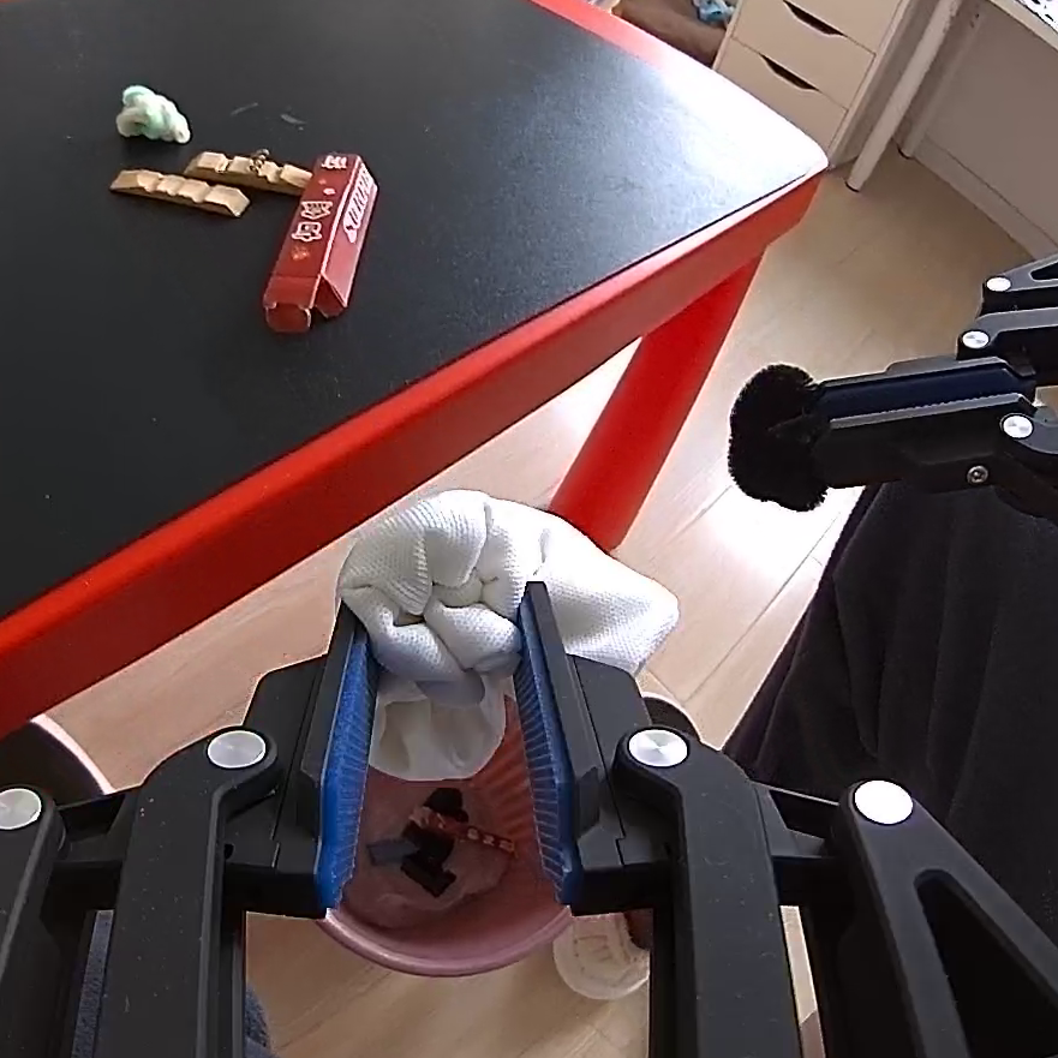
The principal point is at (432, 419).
Where would the green crumpled wad be in the camera's coordinate system (x forward, y right, z down)? Give x, y, z in cm. Answer: (27.9, -12.6, -13.4)
